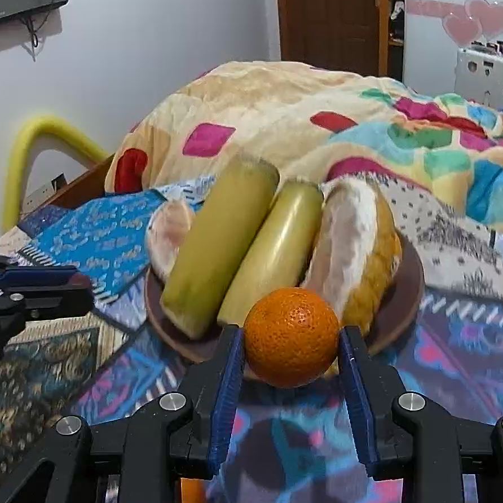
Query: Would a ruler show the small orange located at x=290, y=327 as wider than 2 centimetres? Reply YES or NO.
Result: YES
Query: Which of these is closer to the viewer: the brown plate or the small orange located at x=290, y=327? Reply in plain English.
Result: Going with the small orange.
